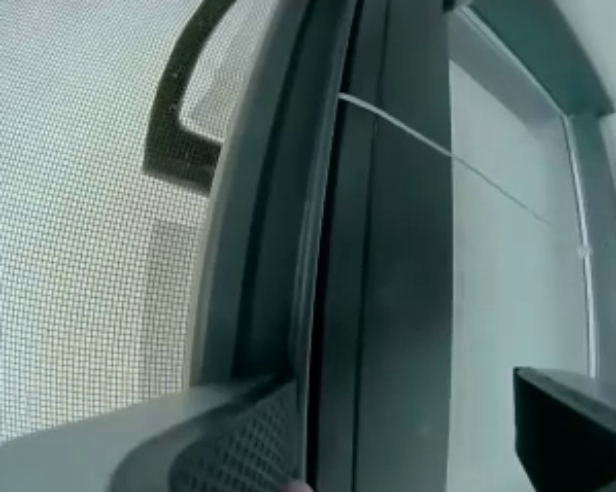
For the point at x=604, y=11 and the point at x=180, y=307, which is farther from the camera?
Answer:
The point at x=604, y=11.
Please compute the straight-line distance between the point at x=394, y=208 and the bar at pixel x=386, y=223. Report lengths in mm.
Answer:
Approximately 10 mm.
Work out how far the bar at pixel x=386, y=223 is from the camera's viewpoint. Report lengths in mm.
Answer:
Approximately 145 mm.
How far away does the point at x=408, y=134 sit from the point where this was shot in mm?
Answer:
Approximately 161 mm.
